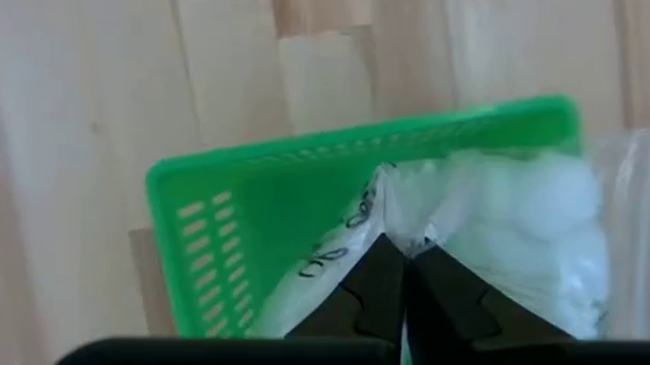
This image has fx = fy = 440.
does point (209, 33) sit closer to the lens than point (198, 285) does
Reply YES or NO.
NO.
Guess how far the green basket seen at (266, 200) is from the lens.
8.4 inches.
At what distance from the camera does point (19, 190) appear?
8.9 inches.
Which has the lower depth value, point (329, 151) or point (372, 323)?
Point (372, 323).
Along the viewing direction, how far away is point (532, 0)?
7.6 inches.
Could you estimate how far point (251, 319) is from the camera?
8.3 inches.
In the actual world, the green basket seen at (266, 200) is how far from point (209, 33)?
3.2 inches.
